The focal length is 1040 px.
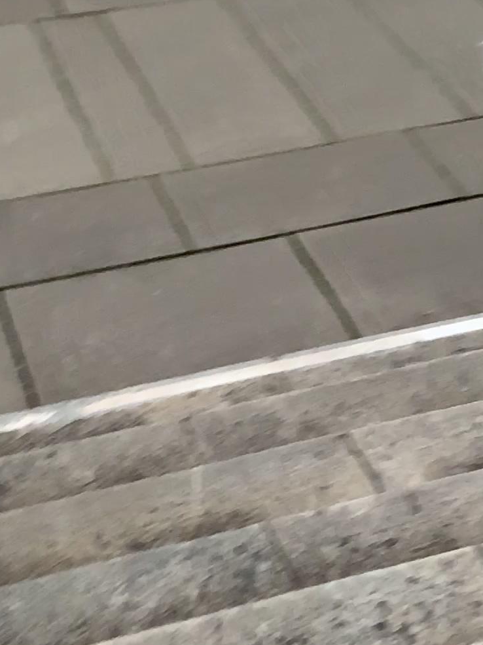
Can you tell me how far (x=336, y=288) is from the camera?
4378 mm

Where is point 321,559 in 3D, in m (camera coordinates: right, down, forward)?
(0.20, 0.60, 2.63)

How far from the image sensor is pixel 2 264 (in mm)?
4380

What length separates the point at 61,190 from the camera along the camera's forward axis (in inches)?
192

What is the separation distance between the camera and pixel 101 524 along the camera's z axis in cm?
285

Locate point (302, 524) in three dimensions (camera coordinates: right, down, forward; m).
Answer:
(0.16, 0.54, 2.77)

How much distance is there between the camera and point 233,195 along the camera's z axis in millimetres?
4927

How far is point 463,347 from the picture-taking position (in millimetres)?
3858

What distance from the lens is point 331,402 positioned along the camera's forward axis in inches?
137

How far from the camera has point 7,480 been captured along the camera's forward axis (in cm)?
314

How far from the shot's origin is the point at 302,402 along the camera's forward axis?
349cm

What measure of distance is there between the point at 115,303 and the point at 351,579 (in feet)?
6.69

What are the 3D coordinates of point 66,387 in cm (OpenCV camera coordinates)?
(-65, 24, 382)
